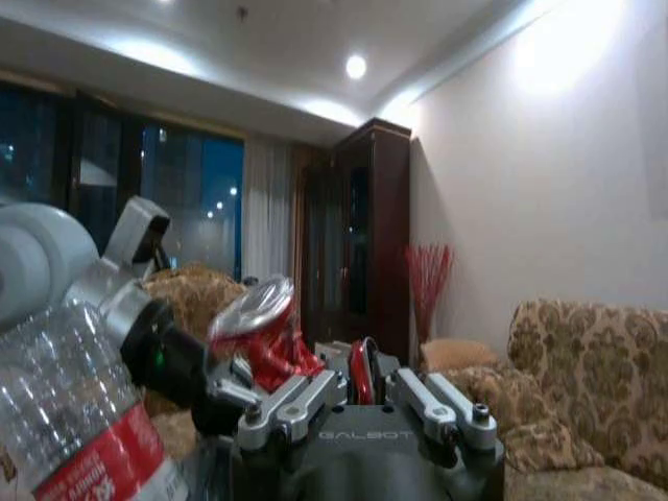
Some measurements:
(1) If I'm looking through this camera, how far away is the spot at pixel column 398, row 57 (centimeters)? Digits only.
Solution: 307.5
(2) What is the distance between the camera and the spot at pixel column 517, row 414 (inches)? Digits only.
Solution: 57.8
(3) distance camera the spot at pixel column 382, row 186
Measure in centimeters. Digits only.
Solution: 301.4
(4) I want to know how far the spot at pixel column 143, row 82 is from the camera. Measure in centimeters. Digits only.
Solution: 308.6
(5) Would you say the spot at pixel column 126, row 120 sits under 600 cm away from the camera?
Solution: Yes
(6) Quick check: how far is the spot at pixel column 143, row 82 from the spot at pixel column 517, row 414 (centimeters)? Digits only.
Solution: 347.8
